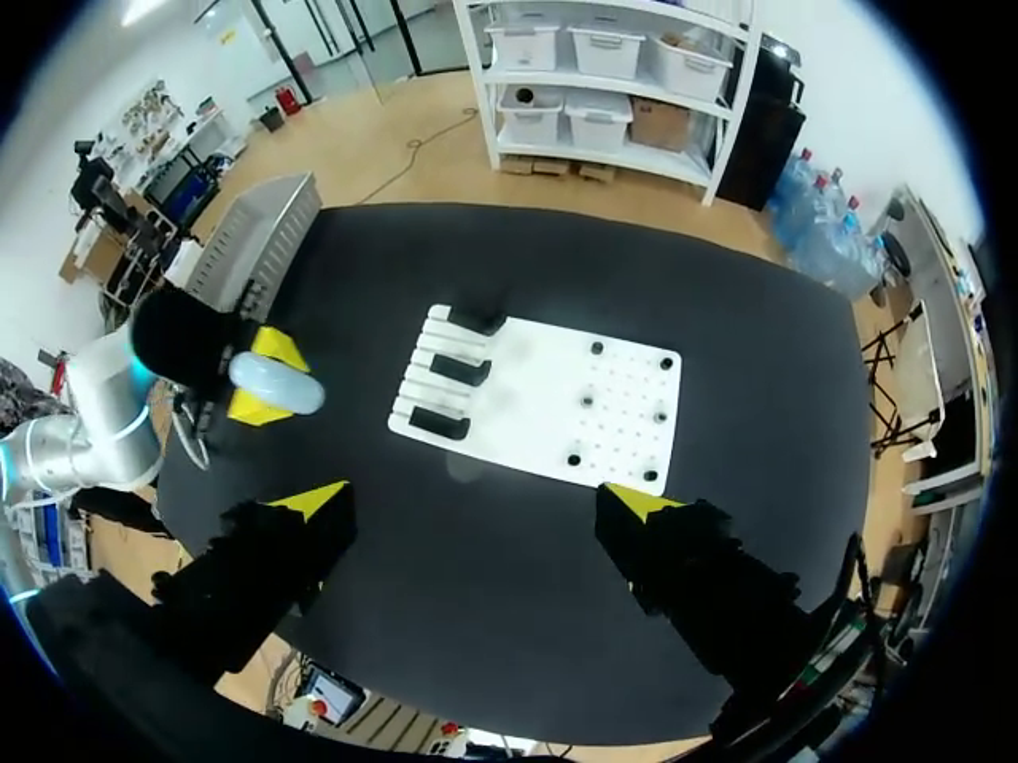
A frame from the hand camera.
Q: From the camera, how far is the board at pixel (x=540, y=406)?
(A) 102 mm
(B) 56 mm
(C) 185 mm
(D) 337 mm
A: D
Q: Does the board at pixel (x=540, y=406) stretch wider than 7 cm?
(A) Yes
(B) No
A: A
